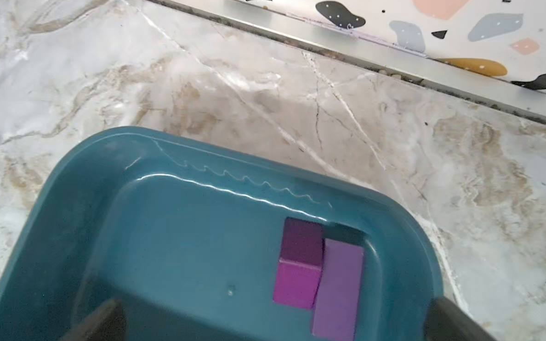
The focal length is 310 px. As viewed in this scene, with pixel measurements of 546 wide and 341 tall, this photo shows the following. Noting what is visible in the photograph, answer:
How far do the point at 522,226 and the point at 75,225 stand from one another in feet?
1.101

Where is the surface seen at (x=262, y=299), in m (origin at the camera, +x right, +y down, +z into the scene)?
(-0.008, 0.088, 0.239)

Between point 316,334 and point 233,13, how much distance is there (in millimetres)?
278

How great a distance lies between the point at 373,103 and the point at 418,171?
6.5cm

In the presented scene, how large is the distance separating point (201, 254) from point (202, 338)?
0.177 feet

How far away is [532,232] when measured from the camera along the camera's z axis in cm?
24.3

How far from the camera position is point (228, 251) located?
0.809 feet

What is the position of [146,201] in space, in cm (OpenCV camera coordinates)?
(-10.2, 2.2, 25.5)

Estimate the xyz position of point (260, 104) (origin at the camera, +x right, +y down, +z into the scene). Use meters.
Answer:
(-0.011, -0.056, 0.273)

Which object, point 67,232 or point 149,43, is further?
point 149,43

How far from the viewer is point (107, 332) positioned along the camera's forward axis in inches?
3.64

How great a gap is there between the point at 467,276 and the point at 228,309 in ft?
0.594

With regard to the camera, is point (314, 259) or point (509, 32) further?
point (509, 32)

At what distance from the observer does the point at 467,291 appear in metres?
0.237

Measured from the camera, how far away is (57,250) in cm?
21.5

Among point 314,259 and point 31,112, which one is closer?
point 314,259

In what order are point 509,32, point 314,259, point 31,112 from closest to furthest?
point 314,259, point 509,32, point 31,112

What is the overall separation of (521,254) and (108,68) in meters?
0.379

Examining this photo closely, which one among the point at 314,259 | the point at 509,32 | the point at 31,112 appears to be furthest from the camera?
the point at 31,112

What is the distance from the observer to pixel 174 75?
0.282 metres

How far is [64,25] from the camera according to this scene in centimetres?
29.8

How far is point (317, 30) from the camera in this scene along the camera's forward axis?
0.303m

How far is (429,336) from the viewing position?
101mm
